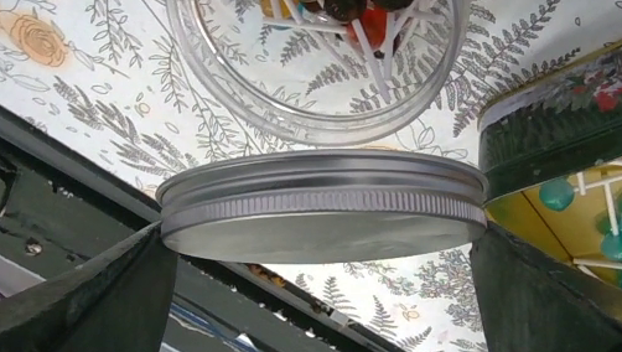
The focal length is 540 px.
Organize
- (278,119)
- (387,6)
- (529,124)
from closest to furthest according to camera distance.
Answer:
(387,6) < (529,124) < (278,119)

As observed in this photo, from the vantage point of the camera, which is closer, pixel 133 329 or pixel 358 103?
pixel 133 329

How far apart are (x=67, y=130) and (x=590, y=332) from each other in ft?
0.930

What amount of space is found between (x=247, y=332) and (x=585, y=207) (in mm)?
261

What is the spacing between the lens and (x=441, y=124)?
231 mm

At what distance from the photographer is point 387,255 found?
147mm

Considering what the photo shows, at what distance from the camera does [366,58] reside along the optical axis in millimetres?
220

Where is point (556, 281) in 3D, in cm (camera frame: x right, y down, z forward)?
(4.4, 1.9, 9.4)

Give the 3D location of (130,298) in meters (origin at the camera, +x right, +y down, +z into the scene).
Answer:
(-0.037, 0.025, 0.113)

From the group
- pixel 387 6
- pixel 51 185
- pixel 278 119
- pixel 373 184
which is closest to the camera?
pixel 373 184

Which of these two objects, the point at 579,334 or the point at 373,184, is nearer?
the point at 579,334

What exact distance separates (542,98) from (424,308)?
172mm

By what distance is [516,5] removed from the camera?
0.615 feet

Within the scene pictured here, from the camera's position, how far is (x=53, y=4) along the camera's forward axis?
23.9 centimetres

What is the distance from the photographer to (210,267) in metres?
0.363

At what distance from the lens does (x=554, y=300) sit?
0.298ft

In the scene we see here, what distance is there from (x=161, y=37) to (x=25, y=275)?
0.926ft

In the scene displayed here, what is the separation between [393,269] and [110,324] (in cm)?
22.3

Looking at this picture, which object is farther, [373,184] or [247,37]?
[247,37]

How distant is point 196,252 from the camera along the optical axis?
14.1 cm

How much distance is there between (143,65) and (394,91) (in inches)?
4.61

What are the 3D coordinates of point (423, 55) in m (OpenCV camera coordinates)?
(0.044, -0.048, 0.209)

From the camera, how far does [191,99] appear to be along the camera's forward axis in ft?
0.844
